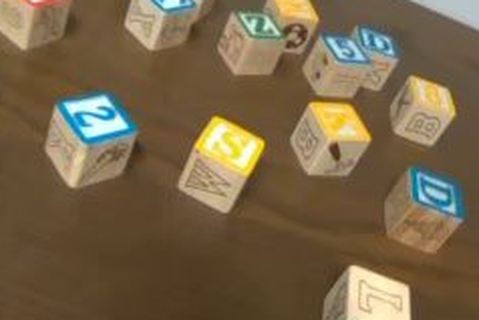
Query: Quick check: the yellow-faced cube at <228, 149> wider than 5 cm? Answer in JSON.
Result: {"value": false}
Query: In this picture, how far from the camera is the yellow-faced cube at <228, 149>? In centimeters, please. No need to be exact. Answer in JSON.
Result: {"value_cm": 32}
Query: Work out how long the yellow-faced cube at <228, 149> is. In centimeters, please. No need to be exact. Answer in JSON.
Result: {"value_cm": 4}
